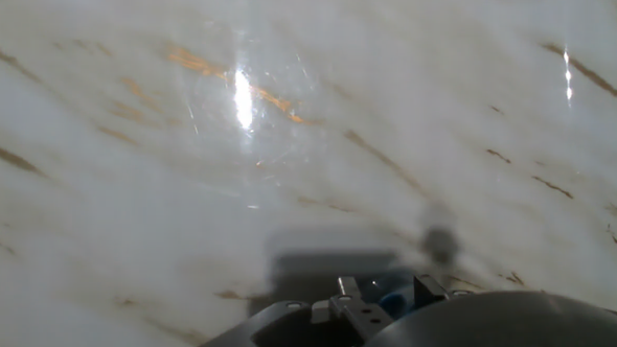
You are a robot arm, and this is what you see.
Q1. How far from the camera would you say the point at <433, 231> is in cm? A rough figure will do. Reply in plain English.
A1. Depth: 38 cm.

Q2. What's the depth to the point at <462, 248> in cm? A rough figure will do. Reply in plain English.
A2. Depth: 38 cm.

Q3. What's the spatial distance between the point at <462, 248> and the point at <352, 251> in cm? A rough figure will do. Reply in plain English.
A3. About 9 cm.

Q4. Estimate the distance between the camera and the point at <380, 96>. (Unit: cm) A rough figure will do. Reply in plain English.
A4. 37 cm.

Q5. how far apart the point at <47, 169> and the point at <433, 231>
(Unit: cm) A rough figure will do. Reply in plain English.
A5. Estimated: 29 cm.

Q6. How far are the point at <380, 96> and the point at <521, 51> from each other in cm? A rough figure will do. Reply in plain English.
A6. 12 cm or so.

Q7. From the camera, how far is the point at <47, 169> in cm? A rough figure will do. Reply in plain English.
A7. 34 cm or so.

